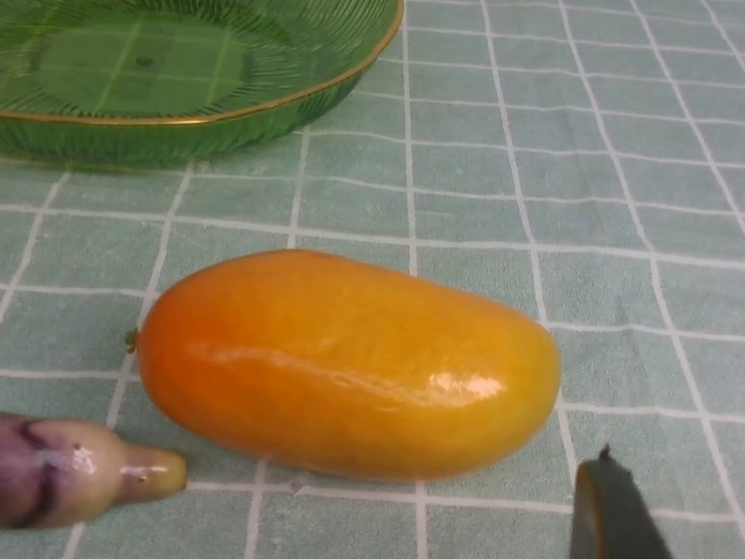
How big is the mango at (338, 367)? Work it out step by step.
Real span ≈ 11.2 cm
Edges: (146, 315), (544, 423)
Span in pixels = √((544 − 146)² + (423 − 315)²) = 412 px
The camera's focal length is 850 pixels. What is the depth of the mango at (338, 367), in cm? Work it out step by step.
Depth = focal length × real span / span in pixels = 850 × 11.2 / 412 = 23.1 cm
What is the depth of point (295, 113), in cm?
34.7
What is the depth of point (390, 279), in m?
0.237
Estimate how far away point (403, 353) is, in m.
0.214
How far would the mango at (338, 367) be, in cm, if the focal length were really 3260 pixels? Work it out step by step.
Depth = focal length × real span / span in pixels = 3260 × 11.2 / 412 = 88.6 cm
